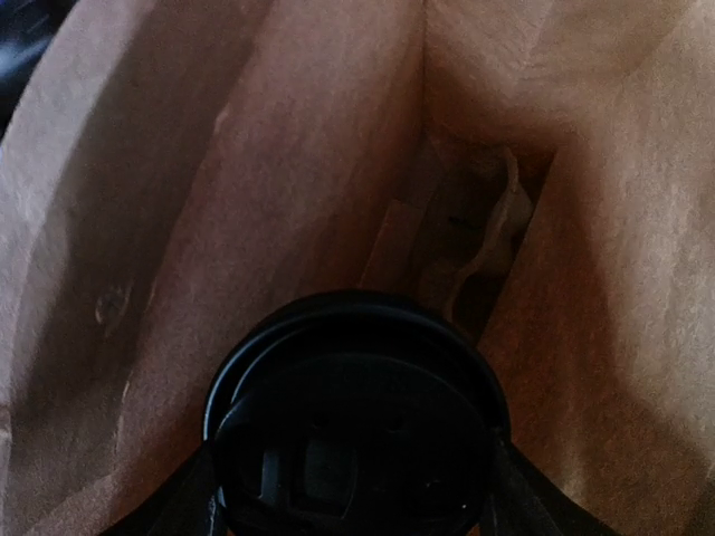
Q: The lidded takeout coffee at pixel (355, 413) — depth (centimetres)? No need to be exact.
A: Estimated at 8 centimetres.
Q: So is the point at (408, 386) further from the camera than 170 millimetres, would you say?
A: no
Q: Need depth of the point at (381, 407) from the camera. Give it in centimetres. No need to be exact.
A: The depth is 8 centimetres.
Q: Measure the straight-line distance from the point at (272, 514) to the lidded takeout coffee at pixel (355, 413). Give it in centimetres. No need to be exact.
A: 4 centimetres or so.
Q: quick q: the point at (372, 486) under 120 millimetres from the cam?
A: yes
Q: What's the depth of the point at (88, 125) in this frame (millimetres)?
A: Looks like 65 millimetres.
